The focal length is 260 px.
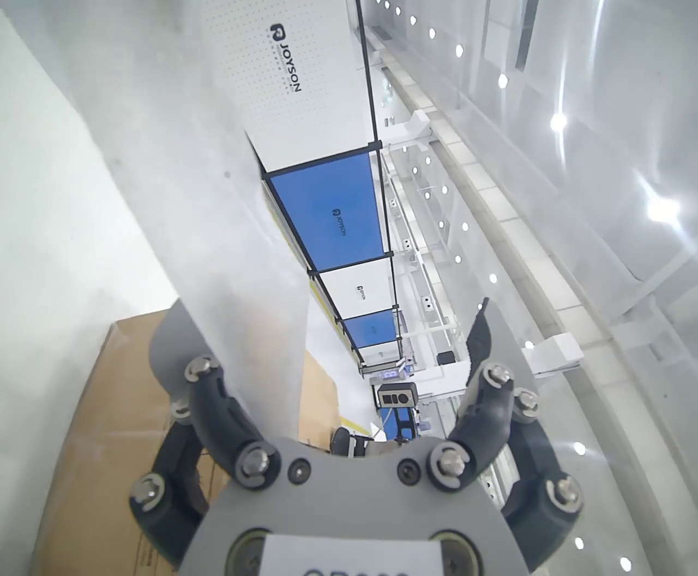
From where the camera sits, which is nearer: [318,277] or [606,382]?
[318,277]

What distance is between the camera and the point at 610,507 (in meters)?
4.785

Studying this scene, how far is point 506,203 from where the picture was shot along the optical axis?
27.014ft

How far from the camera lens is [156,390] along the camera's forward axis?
204 mm

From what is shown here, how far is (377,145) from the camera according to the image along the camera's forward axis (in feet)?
7.388

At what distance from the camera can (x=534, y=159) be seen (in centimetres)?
704.9

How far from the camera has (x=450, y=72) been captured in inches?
334.25

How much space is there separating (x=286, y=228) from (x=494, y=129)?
27.126ft

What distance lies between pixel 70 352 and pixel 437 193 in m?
10.559

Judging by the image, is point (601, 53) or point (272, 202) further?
point (601, 53)

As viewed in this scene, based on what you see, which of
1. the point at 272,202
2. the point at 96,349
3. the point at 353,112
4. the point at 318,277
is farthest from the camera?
the point at 318,277

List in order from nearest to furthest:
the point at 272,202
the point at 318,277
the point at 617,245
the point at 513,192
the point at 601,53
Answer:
the point at 272,202, the point at 318,277, the point at 601,53, the point at 617,245, the point at 513,192

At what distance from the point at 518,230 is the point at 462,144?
3776mm

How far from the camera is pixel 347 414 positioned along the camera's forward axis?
4.105m

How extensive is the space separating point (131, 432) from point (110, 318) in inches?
5.56

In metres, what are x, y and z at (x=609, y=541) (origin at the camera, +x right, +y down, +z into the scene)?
(5.353, 5.340, 4.571)

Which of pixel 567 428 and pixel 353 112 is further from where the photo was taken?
pixel 567 428

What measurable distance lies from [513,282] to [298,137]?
813.5 centimetres

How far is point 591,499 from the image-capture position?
4981 mm

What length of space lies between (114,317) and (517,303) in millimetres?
9311

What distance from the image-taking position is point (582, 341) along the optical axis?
20.542ft

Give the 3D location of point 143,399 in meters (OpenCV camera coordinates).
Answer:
(-0.172, 0.090, 0.202)

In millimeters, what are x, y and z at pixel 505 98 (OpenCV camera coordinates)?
(4281, -5454, 7117)
